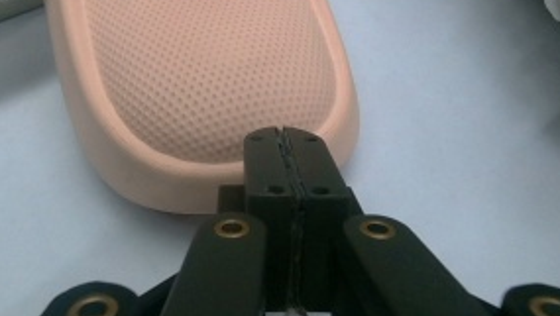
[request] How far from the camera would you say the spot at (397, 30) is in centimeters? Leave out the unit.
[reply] 18.4
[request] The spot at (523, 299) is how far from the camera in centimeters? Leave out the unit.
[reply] 6.3
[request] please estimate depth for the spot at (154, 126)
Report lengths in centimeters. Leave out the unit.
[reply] 10.6
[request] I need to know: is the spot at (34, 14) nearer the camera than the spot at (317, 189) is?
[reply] Nope
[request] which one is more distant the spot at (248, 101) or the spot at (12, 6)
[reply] spot at (12, 6)
